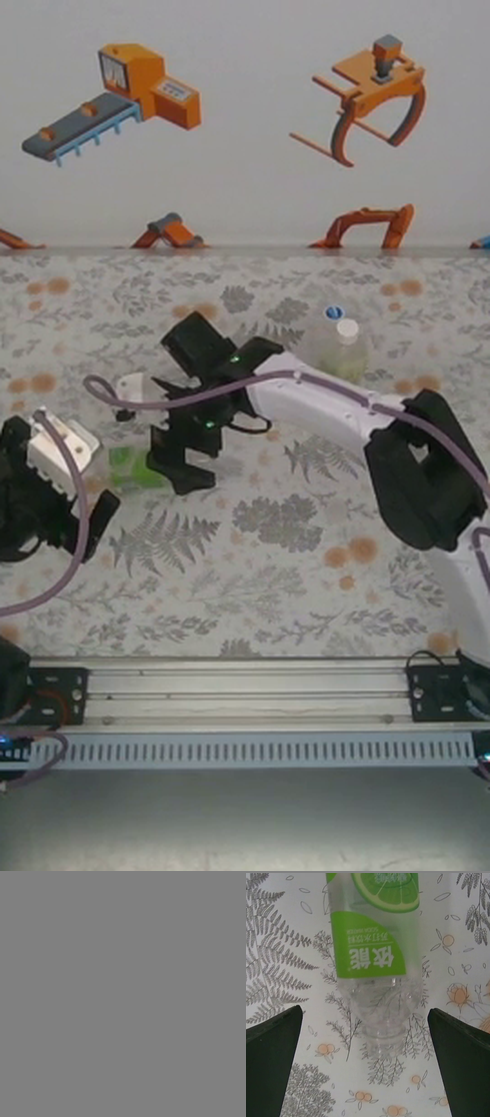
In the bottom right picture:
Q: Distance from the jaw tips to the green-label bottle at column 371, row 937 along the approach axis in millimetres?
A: 20 mm
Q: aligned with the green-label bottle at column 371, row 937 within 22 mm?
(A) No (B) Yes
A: A
